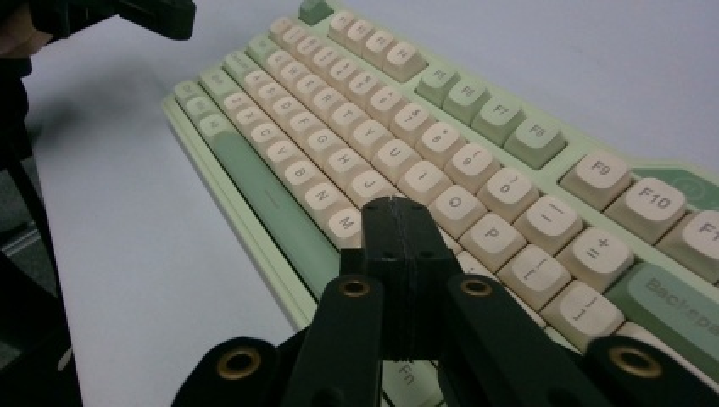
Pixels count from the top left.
The camera sees the keyboard at x=355, y=111 at a depth of 19 centimetres.
Looking through the camera, point x=204, y=104 is about 22 centimetres away.
Point x=133, y=124 sits 27 centimetres from the camera.
The camera is separated from point x=667, y=60 by 21 centimetres.
The distance from the camera to point x=409, y=324 is 8 centimetres.
